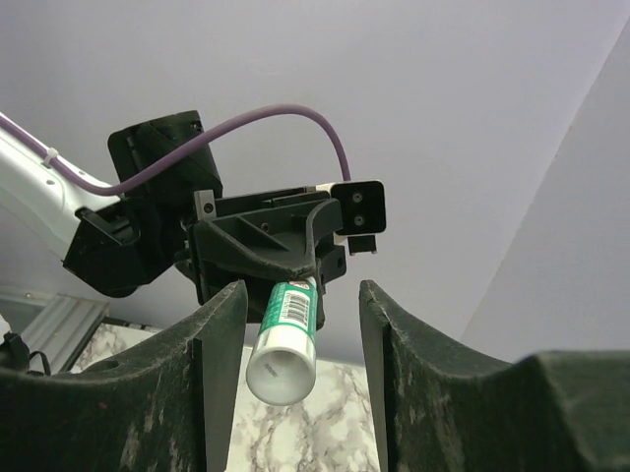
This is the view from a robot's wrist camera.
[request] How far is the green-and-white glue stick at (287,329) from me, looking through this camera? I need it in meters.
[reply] Maybe 0.119 meters.
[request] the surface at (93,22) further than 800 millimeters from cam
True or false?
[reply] False.
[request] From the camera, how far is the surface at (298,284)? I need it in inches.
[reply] 6.2 inches from the camera.
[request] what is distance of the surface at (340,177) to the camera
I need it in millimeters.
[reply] Looks like 679 millimeters.
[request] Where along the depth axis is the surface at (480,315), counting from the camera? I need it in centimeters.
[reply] 82.1 centimeters from the camera.
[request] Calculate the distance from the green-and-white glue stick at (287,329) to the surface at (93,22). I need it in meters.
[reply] 0.631 meters or so.
